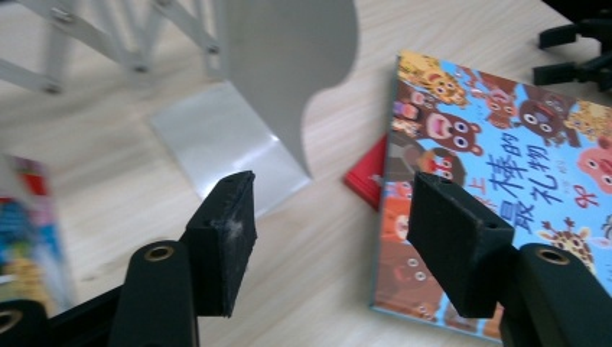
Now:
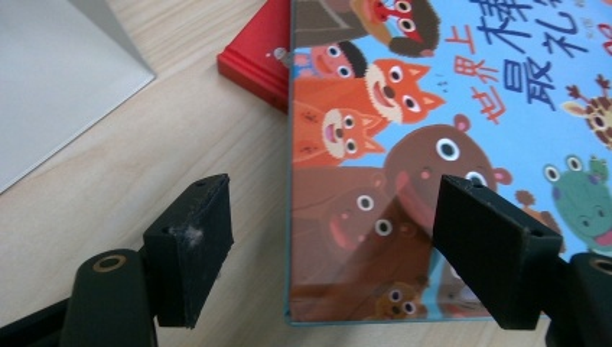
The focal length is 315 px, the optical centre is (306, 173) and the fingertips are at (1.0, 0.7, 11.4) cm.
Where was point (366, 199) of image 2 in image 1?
[413, 261]
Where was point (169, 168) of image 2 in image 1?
[314, 228]
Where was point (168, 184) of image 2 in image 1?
[312, 236]
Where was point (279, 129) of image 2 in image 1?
[370, 217]
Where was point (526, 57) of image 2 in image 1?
[517, 200]
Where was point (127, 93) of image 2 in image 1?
[298, 187]
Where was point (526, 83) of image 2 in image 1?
[514, 215]
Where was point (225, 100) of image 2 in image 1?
[345, 197]
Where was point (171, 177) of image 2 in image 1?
[314, 232]
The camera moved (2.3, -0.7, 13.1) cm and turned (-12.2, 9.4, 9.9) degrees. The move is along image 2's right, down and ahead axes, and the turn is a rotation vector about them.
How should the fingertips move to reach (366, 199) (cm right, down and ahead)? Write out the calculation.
Same point in image 1: (413, 261)
Lens distortion: small
Without the rotation = (413, 261) rotated by (12.2, -9.4, -9.9) degrees = (363, 176)
Disparity in y = 176 − 199 = -23 px
Pixels from centre = 176 − 173 = 3 px
Depth = (focal length × move down − pixels from centre × move ahead) ÷ disparity = (315 × (-0.7) − 3 × 13.1) ÷ (-23) = (-220.5 − 39.3) ÷ (-23) = -259.8 ÷ (-23) = 11.3 cm
Right of the camera = (x − centre x) × depth ÷ focal length = (366 − 306) × 11.3 ÷ 315 = 2.2 cm
Down from the camera = (y − centre y) × depth ÷ focal length = (199 − 173) × 11.3 ÷ 315 = 0.9 cm
From the fingertips = (right, down, depth) − fingertips = (2.2, 0.9, 11.3) − (1.0, 0.7, 11.4) = (1.2, 0.2, -0.1) cm
Would closing now pinch that exact spot? yes
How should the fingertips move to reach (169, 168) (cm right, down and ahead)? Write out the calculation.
Same point in image 1: (314, 228)
Lens distortion: small
Without the rotation = (314, 228) rotated by (12.2, -9.4, -9.9) degrees = (266, 163)
Disparity in x = 266 − 169 = 97 px
Pixels from centre = 266 − 306 = -40 px
Depth = (focal length × move right − pixels from centre × move ahead) ÷ disparity = (315 × 2.3 − (-40) × 13.1) ÷ 97 = (724.5 − (-524)) ÷ 97 = 1248.5 ÷ 97 = 12.9 cm
Right of the camera = (x − centre x) × depth ÷ focal length = (169 − 306) × 12.9 ÷ 315 = -5.6 cm
Down from the camera = (y − centre y) × depth ÷ focal length = (168 − 173) × 12.9 ÷ 315 = -0.2 cm
From the fingertips = (right, down, depth) − fingertips = (-5.6, -0.2, 12.9) − (1.0, 0.7, 11.4) = (-6.6, -0.9, 1.5) cm
Would closing now pinch that exact spot? no
